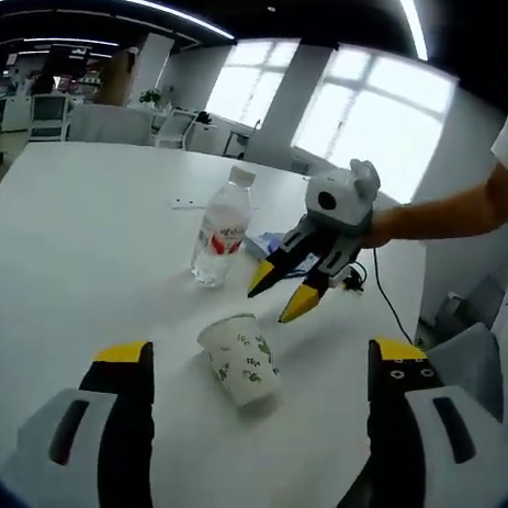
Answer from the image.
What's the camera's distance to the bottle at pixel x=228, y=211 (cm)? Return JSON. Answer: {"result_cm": 27.9}
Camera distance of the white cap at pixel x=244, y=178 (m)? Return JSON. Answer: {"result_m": 0.269}
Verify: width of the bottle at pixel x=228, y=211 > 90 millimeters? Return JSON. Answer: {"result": false}
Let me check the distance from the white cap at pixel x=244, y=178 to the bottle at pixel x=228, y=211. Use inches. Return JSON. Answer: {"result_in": 1.7}
